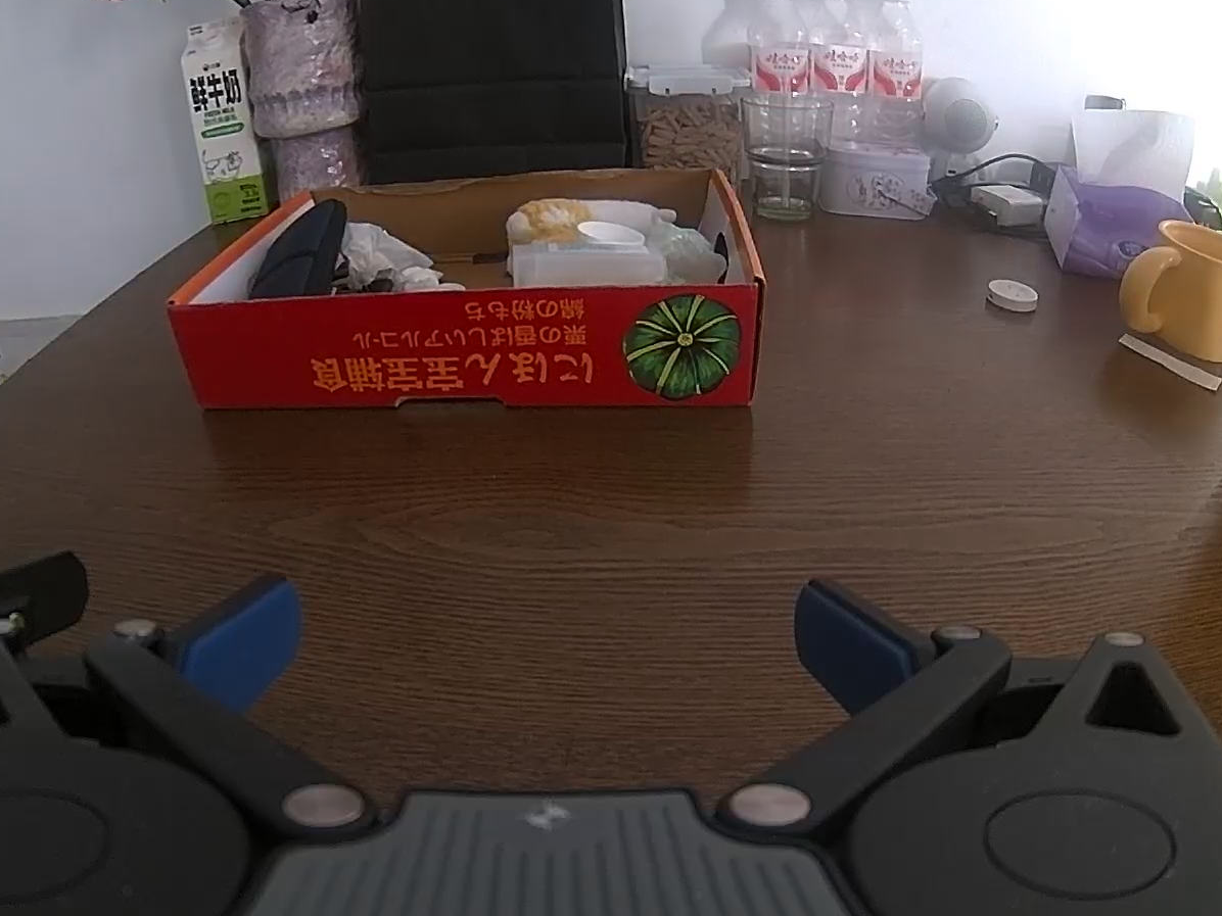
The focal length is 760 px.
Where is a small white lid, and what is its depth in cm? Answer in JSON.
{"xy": [612, 235], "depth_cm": 45.4}
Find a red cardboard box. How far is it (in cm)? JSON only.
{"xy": [675, 345], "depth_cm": 38.0}
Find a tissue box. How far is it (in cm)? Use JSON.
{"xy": [1095, 226], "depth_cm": 51.6}
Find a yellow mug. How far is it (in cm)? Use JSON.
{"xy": [1186, 290], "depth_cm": 39.7}
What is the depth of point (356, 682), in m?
0.261
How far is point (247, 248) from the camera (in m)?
0.487
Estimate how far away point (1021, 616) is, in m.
0.256
